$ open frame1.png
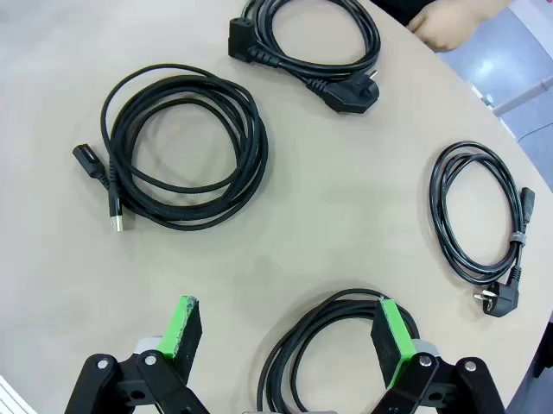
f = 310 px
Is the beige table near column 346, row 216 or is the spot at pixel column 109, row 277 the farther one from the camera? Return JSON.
{"result": "beige table near column 346, row 216"}
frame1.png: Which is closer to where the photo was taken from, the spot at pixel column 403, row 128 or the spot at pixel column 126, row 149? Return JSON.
{"result": "spot at pixel column 126, row 149"}
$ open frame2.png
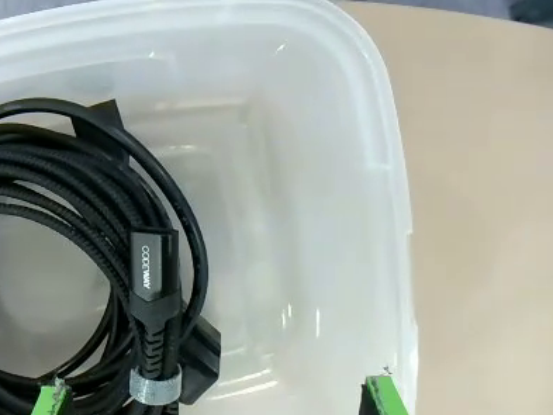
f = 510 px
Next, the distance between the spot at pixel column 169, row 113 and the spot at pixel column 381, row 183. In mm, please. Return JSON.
{"result_mm": 126}
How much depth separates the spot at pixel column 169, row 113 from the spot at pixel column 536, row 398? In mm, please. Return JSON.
{"result_mm": 89}
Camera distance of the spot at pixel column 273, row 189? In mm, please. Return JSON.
{"result_mm": 266}
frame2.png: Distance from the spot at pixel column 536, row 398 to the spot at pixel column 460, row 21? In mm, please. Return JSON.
{"result_mm": 279}
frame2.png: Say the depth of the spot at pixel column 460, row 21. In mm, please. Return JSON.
{"result_mm": 298}
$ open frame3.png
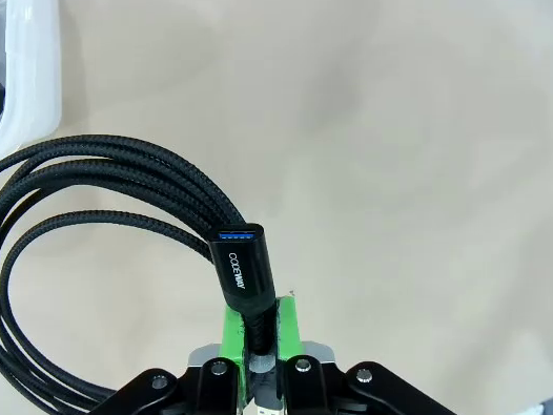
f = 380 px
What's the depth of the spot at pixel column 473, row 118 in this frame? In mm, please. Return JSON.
{"result_mm": 334}
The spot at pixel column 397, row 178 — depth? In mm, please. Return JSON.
{"result_mm": 334}
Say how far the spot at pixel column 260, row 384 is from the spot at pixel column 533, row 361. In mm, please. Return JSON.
{"result_mm": 462}
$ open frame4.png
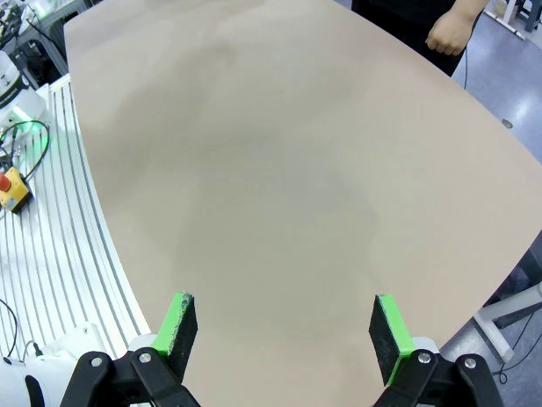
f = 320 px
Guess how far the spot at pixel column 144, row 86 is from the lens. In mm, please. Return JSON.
{"result_mm": 519}
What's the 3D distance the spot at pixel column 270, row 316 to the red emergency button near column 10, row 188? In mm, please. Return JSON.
{"result_mm": 670}
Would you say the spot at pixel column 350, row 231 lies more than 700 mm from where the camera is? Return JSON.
{"result": false}
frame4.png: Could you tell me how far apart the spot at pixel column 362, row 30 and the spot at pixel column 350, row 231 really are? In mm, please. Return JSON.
{"result_mm": 430}
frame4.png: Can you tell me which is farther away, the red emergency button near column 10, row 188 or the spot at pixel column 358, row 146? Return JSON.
{"result": "red emergency button near column 10, row 188"}
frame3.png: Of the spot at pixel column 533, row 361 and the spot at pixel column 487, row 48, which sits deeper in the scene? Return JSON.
{"result": "spot at pixel column 533, row 361"}
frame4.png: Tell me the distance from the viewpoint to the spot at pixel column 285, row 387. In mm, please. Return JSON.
{"result_mm": 286}
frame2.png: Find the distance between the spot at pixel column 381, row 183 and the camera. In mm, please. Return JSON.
{"result_mm": 177}
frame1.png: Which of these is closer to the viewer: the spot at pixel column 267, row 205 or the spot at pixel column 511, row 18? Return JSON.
{"result": "spot at pixel column 267, row 205"}
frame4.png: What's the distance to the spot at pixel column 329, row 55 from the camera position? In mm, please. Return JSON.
{"result_mm": 513}
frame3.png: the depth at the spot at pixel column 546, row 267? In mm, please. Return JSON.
{"result_mm": 375}
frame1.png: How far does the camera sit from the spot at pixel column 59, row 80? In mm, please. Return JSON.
{"result_mm": 239}
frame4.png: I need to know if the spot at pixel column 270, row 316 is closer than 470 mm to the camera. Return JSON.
{"result": true}
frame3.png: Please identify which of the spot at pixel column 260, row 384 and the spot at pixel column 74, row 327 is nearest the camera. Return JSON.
{"result": "spot at pixel column 260, row 384"}
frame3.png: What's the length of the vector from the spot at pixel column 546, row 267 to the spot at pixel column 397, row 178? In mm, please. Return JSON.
{"result_mm": 241}
